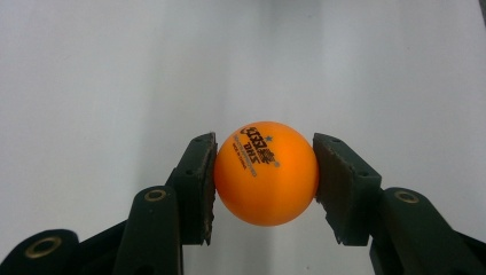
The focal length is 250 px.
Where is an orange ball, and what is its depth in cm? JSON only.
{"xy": [265, 164], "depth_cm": 7.5}
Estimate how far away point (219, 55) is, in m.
0.208
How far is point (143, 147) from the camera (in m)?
0.198
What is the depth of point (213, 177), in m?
0.084
